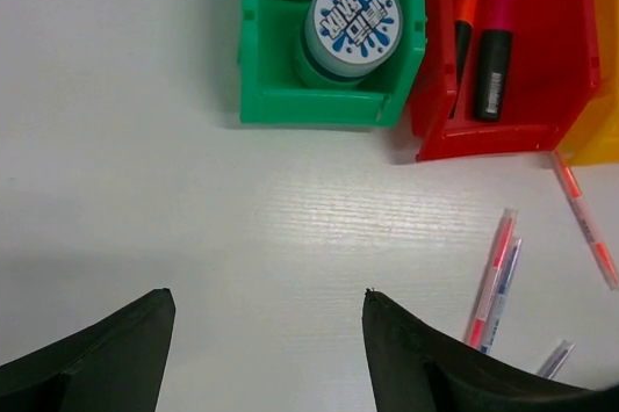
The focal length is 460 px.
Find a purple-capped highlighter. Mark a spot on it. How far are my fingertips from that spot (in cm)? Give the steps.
Where the fingertips would meet: pixel (263, 299), depth ≈ 14.9 cm
Purple-capped highlighter: pixel (495, 48), depth ≈ 37.2 cm
Ahead = object depth - fingertip depth = 37.2 - 14.9 = 22.3 cm
Right of the fingertips ≈ 18.1 cm
Down from the fingertips ≈ -18.0 cm
Total distance = √(ahead² + right² + down²) = √(22.3² + 18.1² + (-18.0)²) = 33.9 cm
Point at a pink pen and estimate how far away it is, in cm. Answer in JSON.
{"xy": [477, 323], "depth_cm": 39.9}
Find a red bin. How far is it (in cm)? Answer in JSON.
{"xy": [554, 67], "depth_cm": 34.7}
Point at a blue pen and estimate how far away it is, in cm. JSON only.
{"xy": [501, 300], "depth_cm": 40.0}
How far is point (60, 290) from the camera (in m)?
0.344
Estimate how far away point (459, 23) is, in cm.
36.2
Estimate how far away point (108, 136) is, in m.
0.344
